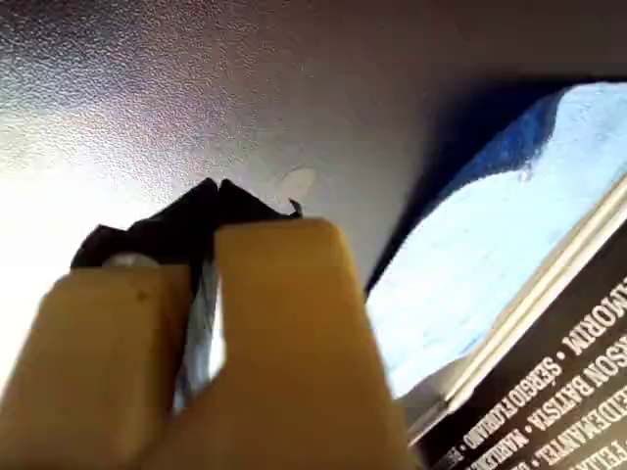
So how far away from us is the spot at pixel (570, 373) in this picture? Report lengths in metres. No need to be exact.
0.71 metres

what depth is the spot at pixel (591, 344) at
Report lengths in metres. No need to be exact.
0.66 metres

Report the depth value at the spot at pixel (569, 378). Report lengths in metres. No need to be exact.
0.72 metres

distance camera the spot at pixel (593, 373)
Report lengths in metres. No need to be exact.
0.68 metres

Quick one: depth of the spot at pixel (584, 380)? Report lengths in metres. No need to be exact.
0.70 metres

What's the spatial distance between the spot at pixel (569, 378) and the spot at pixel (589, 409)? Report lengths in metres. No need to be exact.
0.05 metres

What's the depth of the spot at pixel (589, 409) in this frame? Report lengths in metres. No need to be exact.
0.71 metres

